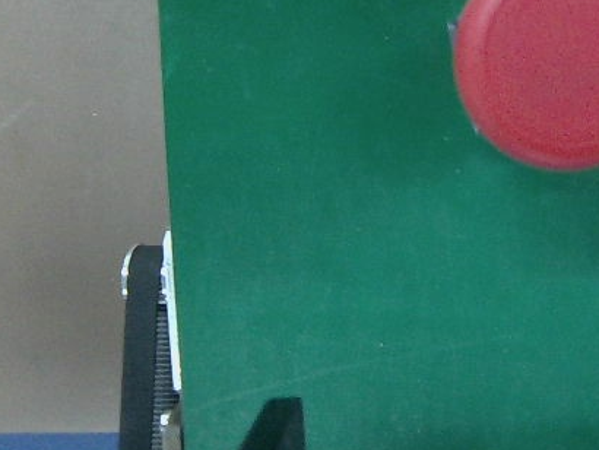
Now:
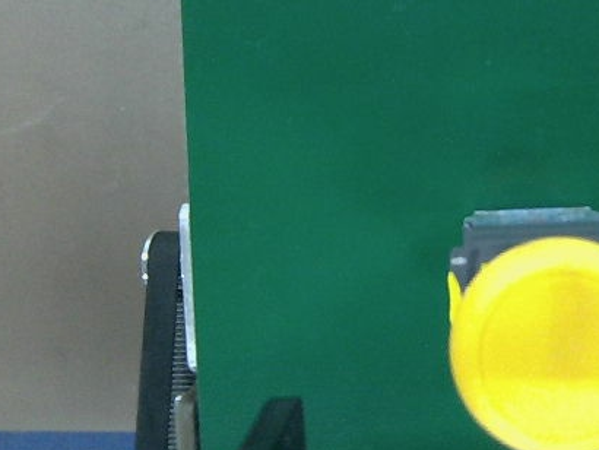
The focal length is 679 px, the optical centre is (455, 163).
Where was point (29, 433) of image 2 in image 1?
[4, 435]
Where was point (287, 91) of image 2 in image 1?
[274, 124]
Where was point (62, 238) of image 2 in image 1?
[33, 245]
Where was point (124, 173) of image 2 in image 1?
[97, 179]
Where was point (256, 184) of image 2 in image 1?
[242, 216]
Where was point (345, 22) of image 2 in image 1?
[334, 56]
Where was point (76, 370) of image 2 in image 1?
[51, 374]
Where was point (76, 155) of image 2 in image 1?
[46, 161]
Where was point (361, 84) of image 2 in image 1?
[349, 118]
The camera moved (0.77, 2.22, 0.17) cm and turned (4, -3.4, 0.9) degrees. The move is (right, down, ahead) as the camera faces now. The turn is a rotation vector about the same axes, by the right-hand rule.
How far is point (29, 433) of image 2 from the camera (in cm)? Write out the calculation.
In image 1: (4, 435)
Lens distortion: small
Without the rotation = (4, 435) rotated by (-4, 3.4, -0.9) degrees = (52, 487)
Disparity in y = 487 - 433 = 54 px
Pixels from centre = 487 - 163 = 324 px
Depth = (focal length * move down - pixels from centre * move ahead) / disparity = (679 * 2.22 - 324 * 0.17) / 54 = (1507.38 - 55.08) / 54 = 1452.3 / 54 = 26.9 cm
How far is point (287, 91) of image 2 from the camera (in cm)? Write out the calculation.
In image 1: (274, 124)
Lens distortion: small
Without the rotation = (274, 124) rotated by (-4, 3.4, -0.9) degrees = (317, 174)
Disparity in y = 174 - 91 = 83 px
Pixels from centre = 174 - 163 = 11 px
Depth = (focal length * move down - pixels from centre * move ahead) / disparity = (679 * 2.22 - 11 * 0.17) / 83 = (1507.38 - 1.87) / 83 = 1505.51 / 83 = 18.1 cm
